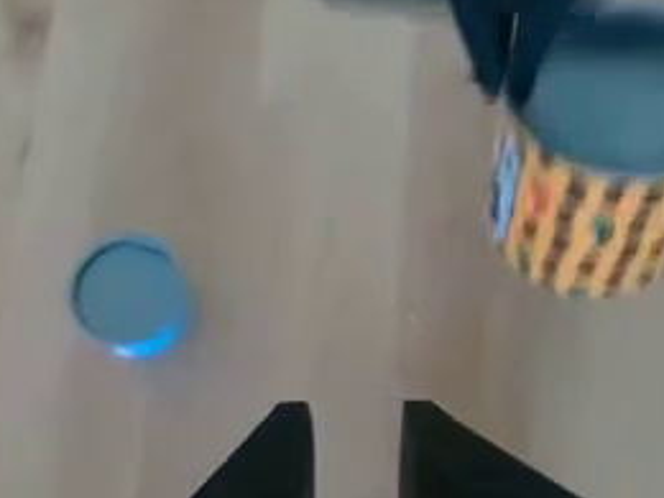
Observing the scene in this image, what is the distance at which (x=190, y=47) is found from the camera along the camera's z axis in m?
0.542

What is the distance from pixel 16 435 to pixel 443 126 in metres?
0.316

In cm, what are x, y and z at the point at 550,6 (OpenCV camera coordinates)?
(4.9, -5.5, 19.6)

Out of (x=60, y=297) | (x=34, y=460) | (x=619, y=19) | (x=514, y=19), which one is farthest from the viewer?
(x=60, y=297)

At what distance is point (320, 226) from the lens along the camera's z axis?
1.639ft

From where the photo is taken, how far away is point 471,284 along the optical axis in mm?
487

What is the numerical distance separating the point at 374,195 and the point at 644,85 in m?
0.276

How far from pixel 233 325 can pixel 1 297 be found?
5.66 inches

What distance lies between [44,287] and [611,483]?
0.337 metres

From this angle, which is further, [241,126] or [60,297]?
[241,126]

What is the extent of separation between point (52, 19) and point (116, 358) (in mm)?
241

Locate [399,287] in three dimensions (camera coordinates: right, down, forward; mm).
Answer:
(38, 23, 486)

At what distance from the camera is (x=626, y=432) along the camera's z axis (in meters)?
0.311

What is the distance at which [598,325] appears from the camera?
1.066 ft

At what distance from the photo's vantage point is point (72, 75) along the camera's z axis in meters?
0.536

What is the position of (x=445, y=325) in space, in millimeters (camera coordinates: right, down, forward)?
(64, 45, 479)

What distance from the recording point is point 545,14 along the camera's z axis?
0.657 ft

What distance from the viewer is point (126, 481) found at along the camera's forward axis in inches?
17.62

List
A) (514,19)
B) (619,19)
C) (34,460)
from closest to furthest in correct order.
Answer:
1. (514,19)
2. (619,19)
3. (34,460)

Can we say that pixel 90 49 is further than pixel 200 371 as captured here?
Yes

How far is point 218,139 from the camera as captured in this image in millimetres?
520

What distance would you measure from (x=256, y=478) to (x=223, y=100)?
1.543 feet
